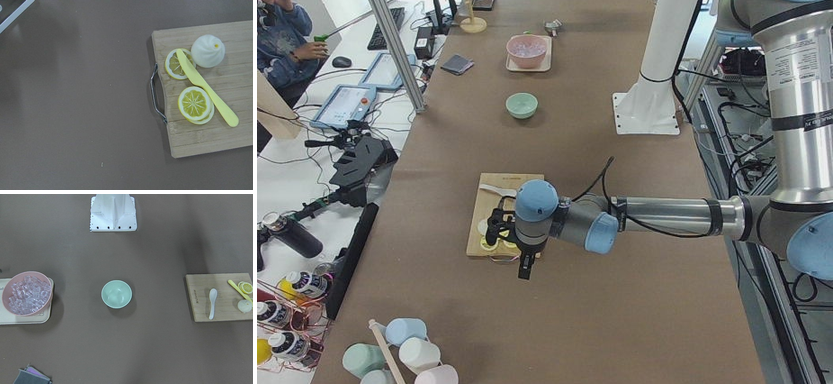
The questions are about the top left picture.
Let me know the depth of the white bun @ (208, 51). Round it. -> 31 cm.
gripper aperture needed for the white bun @ (208, 51)? Round it. -> 6 cm.
How far from the camera would you say the yellow spoon @ (206, 87) is? Round it. -> 33 cm.
How far is the white bun @ (208, 51) located from the yellow spoon @ (206, 87)? Round it. -> 6 cm.
